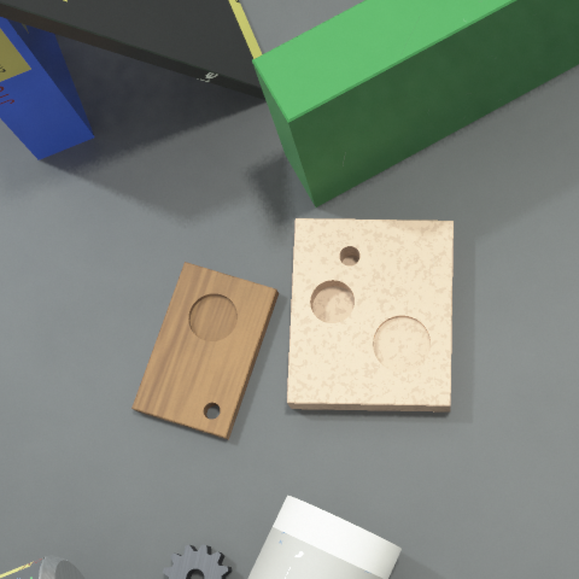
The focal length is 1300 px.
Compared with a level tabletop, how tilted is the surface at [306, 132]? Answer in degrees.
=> 90
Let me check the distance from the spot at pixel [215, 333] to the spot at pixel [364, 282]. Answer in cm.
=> 7.6
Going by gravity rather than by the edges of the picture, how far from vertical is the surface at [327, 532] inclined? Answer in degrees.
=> 86
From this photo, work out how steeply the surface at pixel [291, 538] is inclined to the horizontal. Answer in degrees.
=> 34
